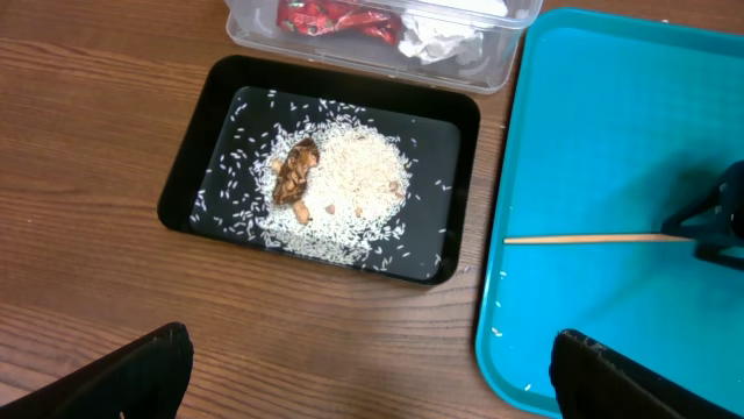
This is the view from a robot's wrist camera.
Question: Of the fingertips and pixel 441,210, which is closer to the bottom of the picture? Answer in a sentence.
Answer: The fingertips are closer to the bottom edge than pixel 441,210.

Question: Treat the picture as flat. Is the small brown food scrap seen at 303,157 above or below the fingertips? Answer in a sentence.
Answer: The small brown food scrap seen at 303,157 appears above the fingertips in the picture.

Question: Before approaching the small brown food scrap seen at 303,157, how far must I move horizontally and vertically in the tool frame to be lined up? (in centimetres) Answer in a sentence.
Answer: Move the gripper 6.7 cm to the left and 4.3 cm down.

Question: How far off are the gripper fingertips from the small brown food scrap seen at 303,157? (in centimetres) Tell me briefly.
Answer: Around 29.3 cm, I'd say.

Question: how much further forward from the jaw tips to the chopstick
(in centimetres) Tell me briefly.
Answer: 23.6 cm more.

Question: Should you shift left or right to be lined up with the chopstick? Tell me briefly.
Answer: Right, judging by the image.

